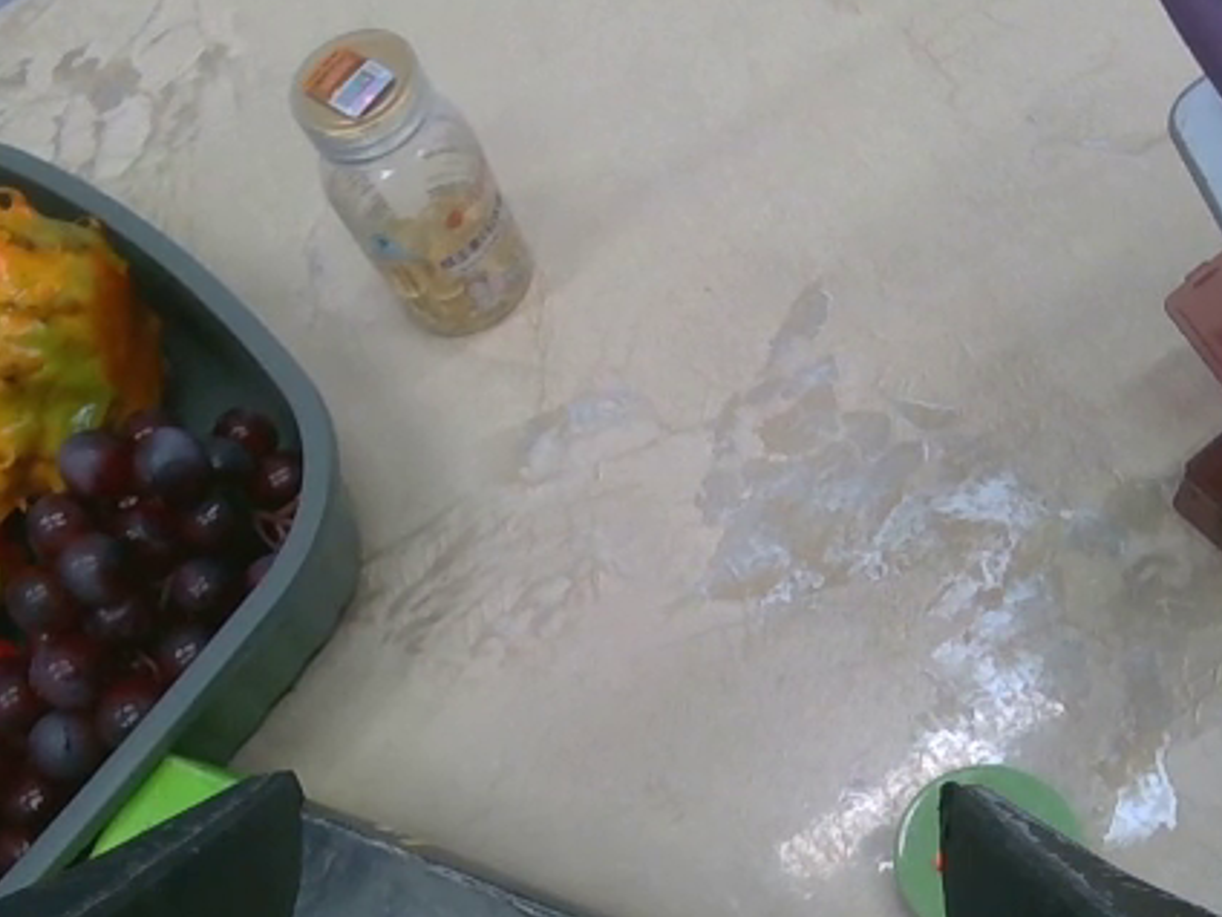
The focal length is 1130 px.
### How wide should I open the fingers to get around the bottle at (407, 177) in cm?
Roughly 4.9 cm

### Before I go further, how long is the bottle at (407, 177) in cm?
Roughly 10.0 cm

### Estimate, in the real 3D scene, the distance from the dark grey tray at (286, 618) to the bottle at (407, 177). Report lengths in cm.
Roughly 13.7 cm

